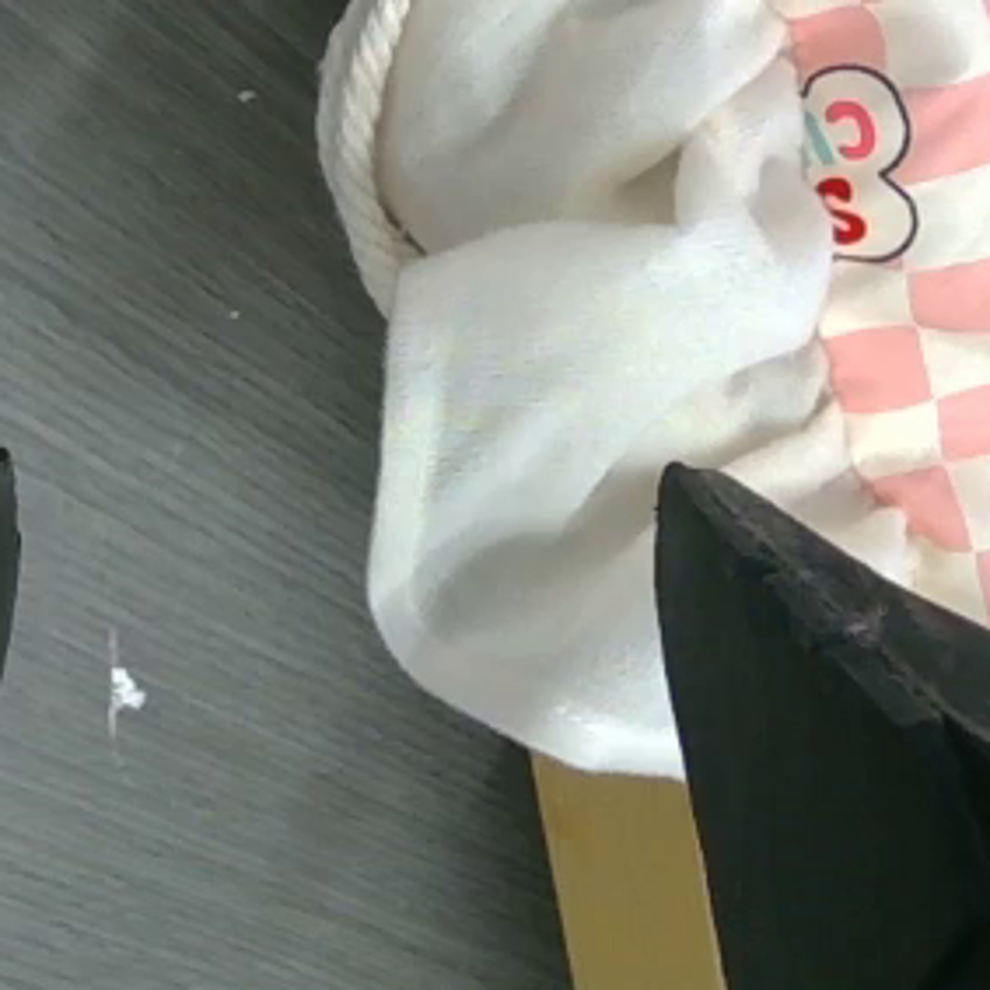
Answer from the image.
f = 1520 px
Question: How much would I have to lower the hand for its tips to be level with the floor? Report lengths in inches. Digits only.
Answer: 6.1

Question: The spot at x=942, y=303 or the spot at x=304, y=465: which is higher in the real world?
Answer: spot at x=942, y=303

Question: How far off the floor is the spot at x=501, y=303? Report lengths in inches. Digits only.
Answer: 4.6

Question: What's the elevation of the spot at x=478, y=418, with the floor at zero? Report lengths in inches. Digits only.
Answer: 4.6

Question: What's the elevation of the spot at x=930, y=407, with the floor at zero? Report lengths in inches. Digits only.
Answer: 4.9

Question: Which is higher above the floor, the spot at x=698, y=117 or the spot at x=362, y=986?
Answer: spot at x=698, y=117

